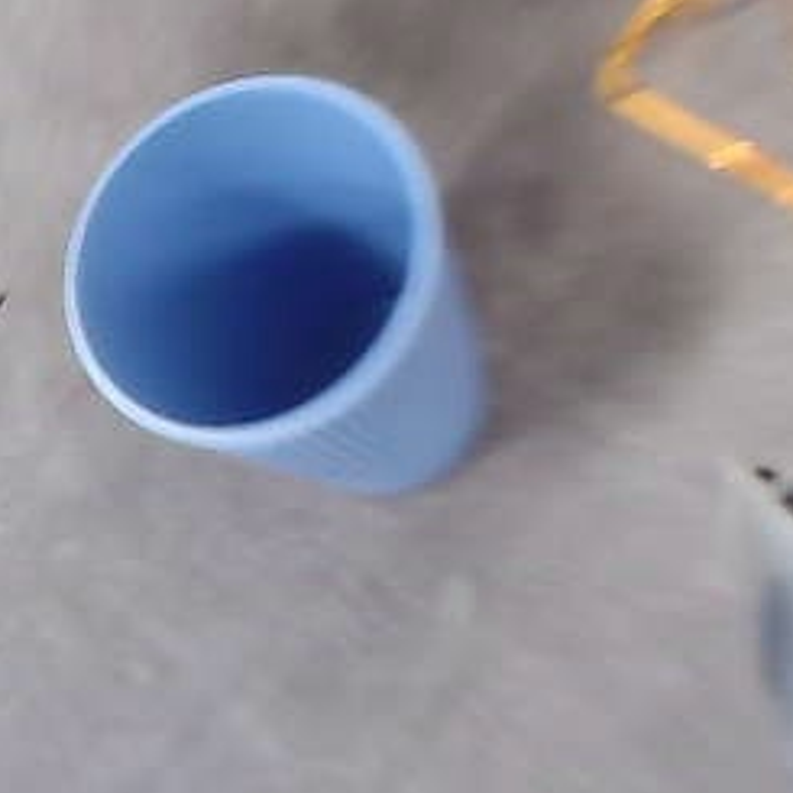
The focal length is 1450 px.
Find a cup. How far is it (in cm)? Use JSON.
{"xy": [270, 312], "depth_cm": 37.6}
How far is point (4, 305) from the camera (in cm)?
44.2
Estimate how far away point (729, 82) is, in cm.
39.7
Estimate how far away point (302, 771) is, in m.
0.360
